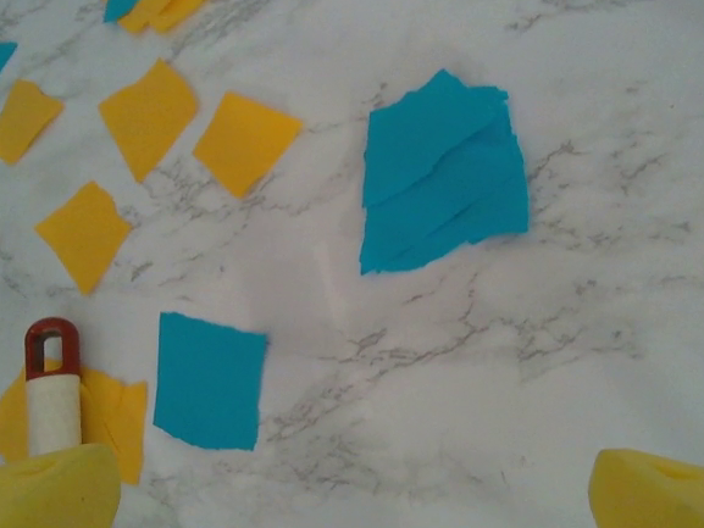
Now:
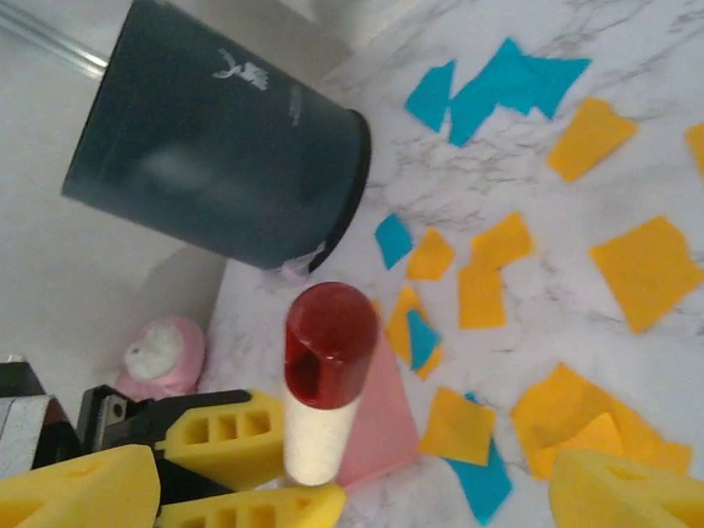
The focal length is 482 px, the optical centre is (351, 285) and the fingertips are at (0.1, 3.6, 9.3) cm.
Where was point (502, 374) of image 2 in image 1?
out of view
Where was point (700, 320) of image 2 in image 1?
[132, 266]
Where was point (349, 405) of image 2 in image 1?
out of view
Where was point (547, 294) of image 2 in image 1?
[5, 283]
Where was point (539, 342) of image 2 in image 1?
[5, 336]
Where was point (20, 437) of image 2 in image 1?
out of view
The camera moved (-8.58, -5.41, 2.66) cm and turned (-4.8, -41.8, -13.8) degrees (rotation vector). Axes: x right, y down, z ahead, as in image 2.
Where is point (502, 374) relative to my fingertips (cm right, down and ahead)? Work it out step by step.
Match in image 1: out of view, so can't triangulate
Depth by eye: about 31.9 cm
Right of the camera = (x - centre x) * depth / focal length = (502 - 351) * 31.9 / 482 = 10.0 cm
Down from the camera = (y - centre y) * depth / focal length = (374 - 285) * 31.9 / 482 = 5.9 cm
From the fingertips = (right, down, depth) - fingertips = (10.0, 5.9, 31.9) - (0.1, 3.6, 9.3) = (9.9, 2.3, 22.6) cm
Is that point where the fingertips would close? no
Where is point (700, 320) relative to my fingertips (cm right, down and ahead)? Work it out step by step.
Match in image 1: (132, 266)
Lens distortion: small
With the camera's turn undone = (132, 266) rotated by (4.8, 41.8, 13.8) degrees = (514, 219)
Disparity in x = 514 - 700 = -186 px
Pixels from centre = 514 - 351 = 163 px
Depth = (focal length * move right - pixels from centre * move ahead) / disparity = (482 * (-8.58) - 163 * 2.66) / (-186) = (-4135.56 - 433.58) / (-186) = -4569.14 / (-186) = 24.6 cm
Right of the camera: about 18.1 cm
Down from the camera: about 1.8 cm
From the fingertips = (right, down, depth) - fingertips = (18.1, 1.8, 24.6) - (0.1, 3.6, 9.3) = (18.0, -1.8, 15.3) cm
Is that point where the fingertips would close? no
